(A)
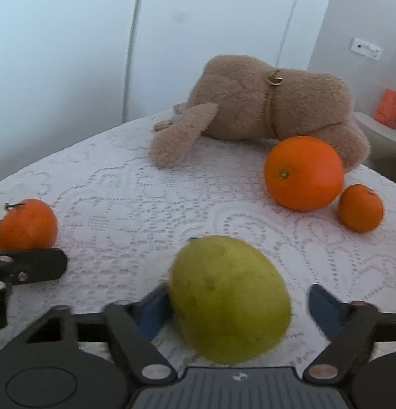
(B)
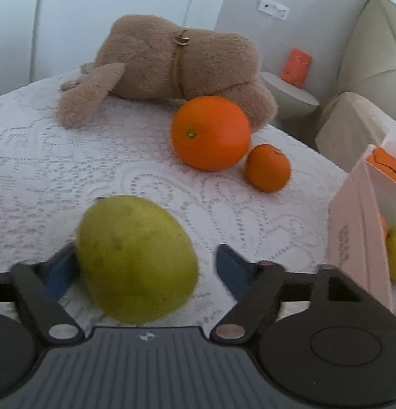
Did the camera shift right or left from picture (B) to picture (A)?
left

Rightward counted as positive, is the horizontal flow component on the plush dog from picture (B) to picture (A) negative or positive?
positive

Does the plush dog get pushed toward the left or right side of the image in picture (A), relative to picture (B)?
right

